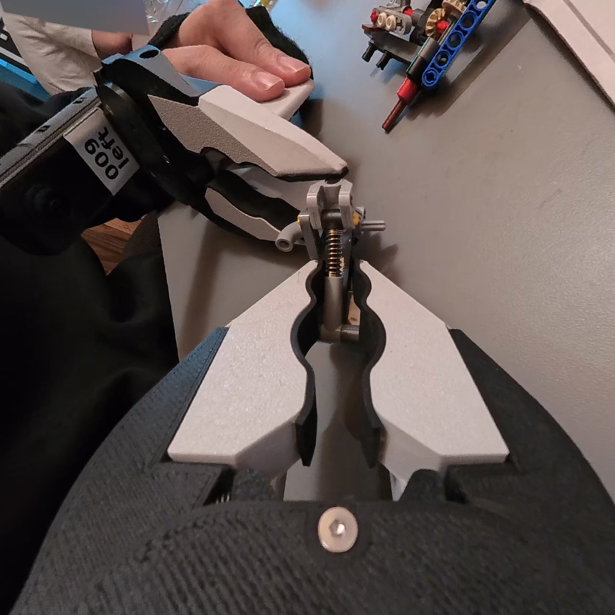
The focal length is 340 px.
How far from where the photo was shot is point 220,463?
0.216 feet

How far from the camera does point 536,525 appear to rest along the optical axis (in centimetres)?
5.2

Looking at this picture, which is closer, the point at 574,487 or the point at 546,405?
the point at 574,487

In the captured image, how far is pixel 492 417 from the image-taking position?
6.8cm

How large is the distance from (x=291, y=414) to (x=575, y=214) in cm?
11.1

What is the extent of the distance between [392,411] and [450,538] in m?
0.03

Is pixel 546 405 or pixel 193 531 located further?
pixel 546 405

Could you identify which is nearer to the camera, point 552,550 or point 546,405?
point 552,550

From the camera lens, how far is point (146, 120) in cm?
17.5

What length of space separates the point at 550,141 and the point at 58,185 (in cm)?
23.1

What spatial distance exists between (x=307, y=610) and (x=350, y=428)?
0.10m

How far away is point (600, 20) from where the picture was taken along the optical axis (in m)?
0.11

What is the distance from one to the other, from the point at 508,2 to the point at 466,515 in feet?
0.68

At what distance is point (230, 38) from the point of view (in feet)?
0.55

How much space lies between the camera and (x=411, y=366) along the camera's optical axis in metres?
0.08

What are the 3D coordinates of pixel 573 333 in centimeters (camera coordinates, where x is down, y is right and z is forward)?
(0.8, 8.2, 9.7)

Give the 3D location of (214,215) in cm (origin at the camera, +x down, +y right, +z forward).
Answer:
(-5.9, -5.6, 21.8)

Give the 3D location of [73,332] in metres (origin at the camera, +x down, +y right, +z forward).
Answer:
(0.018, -0.170, 0.270)

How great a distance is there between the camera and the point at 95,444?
235mm

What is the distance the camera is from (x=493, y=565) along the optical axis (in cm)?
4.5

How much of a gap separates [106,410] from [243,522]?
0.763 feet
